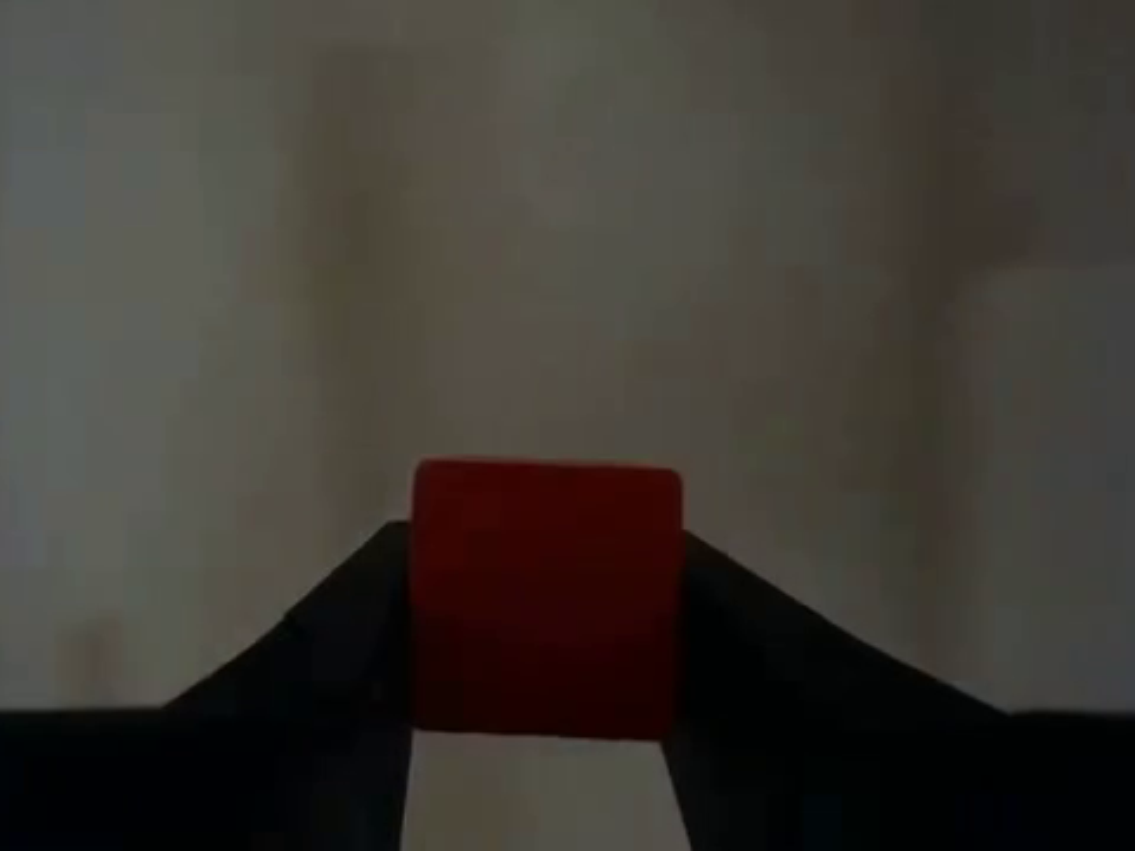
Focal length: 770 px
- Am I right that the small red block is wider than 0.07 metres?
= No.
